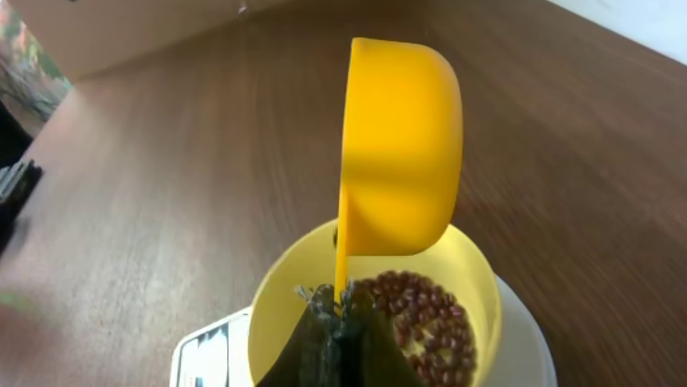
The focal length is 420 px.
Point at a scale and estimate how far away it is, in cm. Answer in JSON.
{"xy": [211, 363], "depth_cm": 26.7}
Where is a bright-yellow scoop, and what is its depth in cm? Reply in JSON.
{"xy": [405, 112], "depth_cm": 10.1}
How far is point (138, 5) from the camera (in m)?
0.818
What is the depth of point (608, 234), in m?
0.281
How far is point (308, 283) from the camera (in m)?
0.239
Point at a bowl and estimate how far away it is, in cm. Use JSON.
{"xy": [452, 262], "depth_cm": 21.9}
